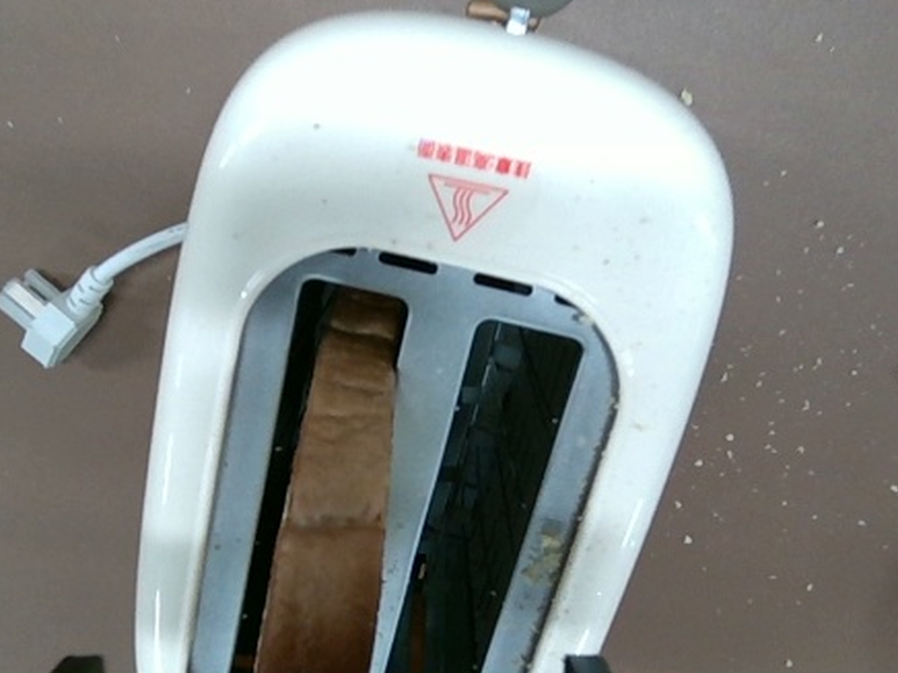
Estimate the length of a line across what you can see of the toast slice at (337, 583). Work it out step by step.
Physical size ≈ 1.9 cm
Opposite edges: (271, 572), (379, 590)
Apparent size = √((379 − 271)² + (590 − 572)²) = 109 px
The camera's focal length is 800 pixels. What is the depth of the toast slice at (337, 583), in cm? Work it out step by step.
Depth = focal length × physical size / apparent size = 800 × 1.9 / 109 = 13.9 cm
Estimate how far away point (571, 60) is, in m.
0.17
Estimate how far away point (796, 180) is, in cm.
31.9
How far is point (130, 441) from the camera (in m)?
0.38
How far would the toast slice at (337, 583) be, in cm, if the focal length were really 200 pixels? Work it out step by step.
Depth = focal length × physical size / apparent size = 200 × 1.9 / 109 = 3.5 cm
